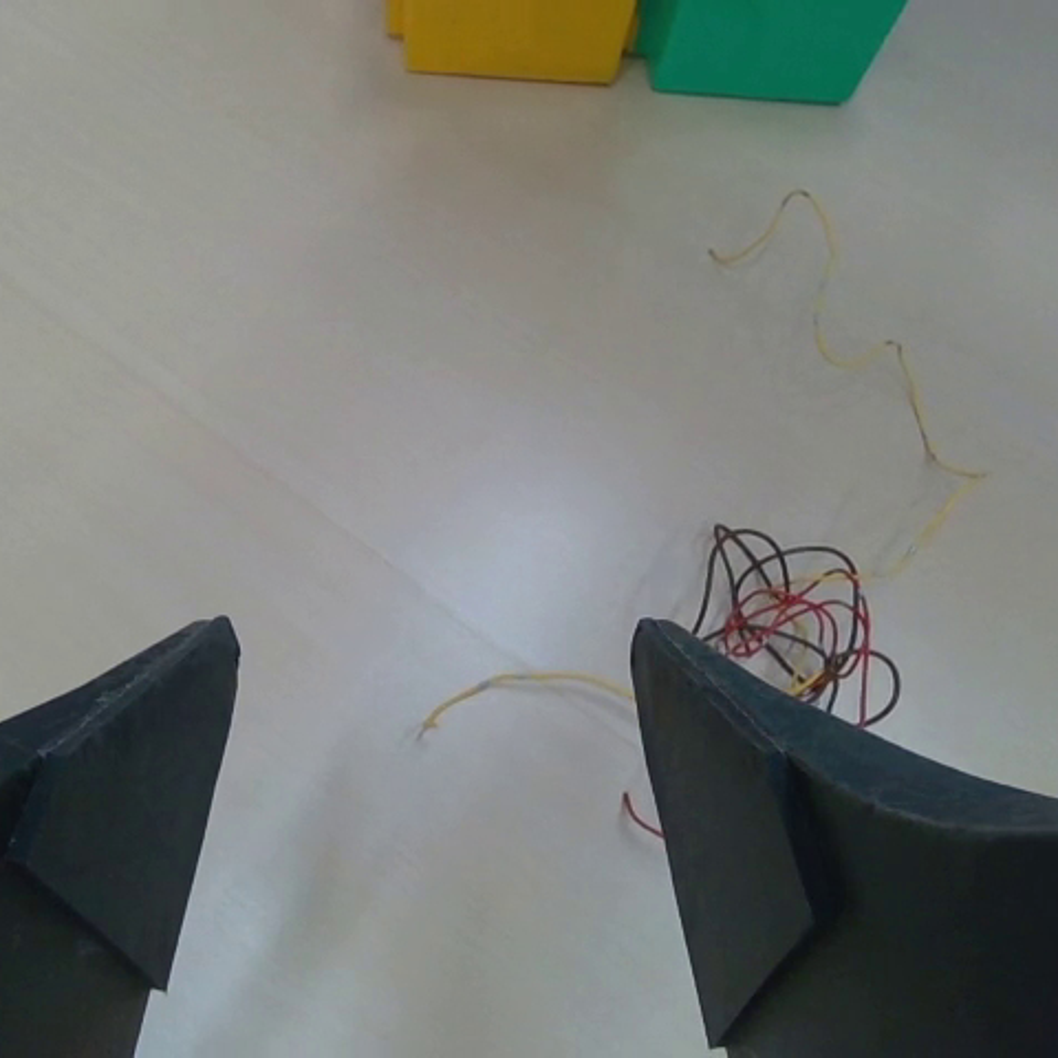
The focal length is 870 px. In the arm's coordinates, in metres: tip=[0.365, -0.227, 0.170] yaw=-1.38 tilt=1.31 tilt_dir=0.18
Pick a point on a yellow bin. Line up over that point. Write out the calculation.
Yellow bin: at (483, 38)
Where the gripper would land: (420, 779)
Error right in the picture ≈ 0.022 m
Error up in the picture ≈ 0.326 m
Picture right, in the arm's axes = (cos(yaw), sin(yaw)) = (cos(-1.38), sin(-1.38)) = (0.190, -0.982)
Picture up, in the arm's axes = (-sin(yaw), cos(yaw)) = (0.982, 0.190)
Move = error right · picture right + error up · picture up = 0.022 · (0.190, -0.982) + 0.326 · (0.982, 0.190) = (0.324, 0.040) m
New position = tip + move = (0.365, -0.227) + (0.324, 0.040) = (0.689, -0.187) m
Length of the move = √(0.324² + 0.040²) = 0.326 m
Already lined up (within 0.02 m)? 0.326 ≥ 0.02, so no
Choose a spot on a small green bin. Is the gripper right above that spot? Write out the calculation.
Small green bin: at (752, 49)
Where the gripper would land: (420, 779)
Error right in the picture ≈ 0.149 m
Error up in the picture ≈ 0.329 m
Picture right, in the arm's axes = (cos(yaw), sin(yaw)) = (cos(-1.38), sin(-1.38)) = (0.190, -0.982)
Picture up, in the arm's axes = (-sin(yaw), cos(yaw)) = (0.982, 0.190)
Move = error right · picture right + error up · picture up = 0.149 · (0.190, -0.982) + 0.329 · (0.982, 0.190) = (0.351, -0.084) m
New position = tip + move = (0.365, -0.227) + (0.351, -0.084) = (0.716, -0.311) m
Length of the move = √(0.351² + (-0.084)²) = 0.361 m
Lined up (within 0.02 m)? 0.361 ≥ 0.02, so no
